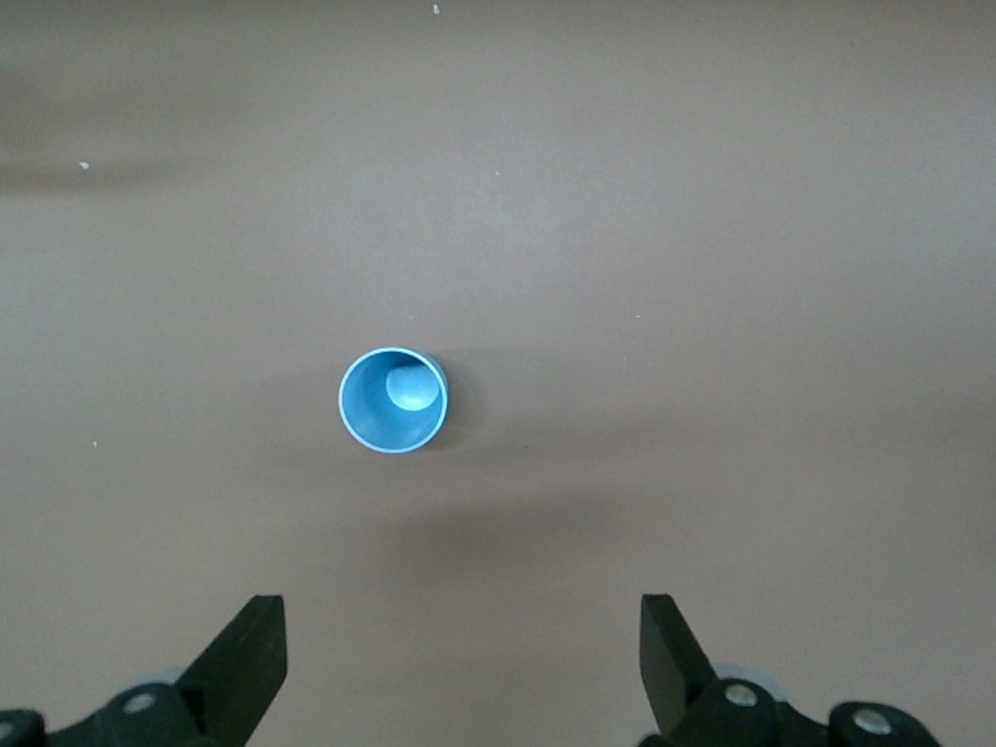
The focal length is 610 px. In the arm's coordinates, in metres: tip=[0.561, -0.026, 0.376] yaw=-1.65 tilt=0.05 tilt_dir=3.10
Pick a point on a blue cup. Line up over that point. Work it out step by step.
Blue cup: pixel (396, 389)
Going straight down, the gripper lands at: (491, 391)
Offset right in the image ≈ -0.086 m
Offset up in the image ≈ 0.004 m
Image right, in the arm's axes = (cos(yaw), sin(yaw)) = (cos(-1.65), sin(-1.65)) = (-0.079, -0.997)
Image up, in the arm's axes = (-sin(yaw), cos(yaw)) = (0.997, -0.079)
Move = offset right · image right + offset up · image up = -0.086 · (-0.079, -0.997) + 0.004 · (0.997, -0.079) = (0.011, 0.085) m
Goal = tip + move = (0.561, -0.026) + (0.011, 0.085) = (0.572, 0.059) m
Length of the move = √(0.011² + 0.085²) = 0.086 m
Lined up already (within 0.02 m)? 0.086 ≥ 0.02, so no
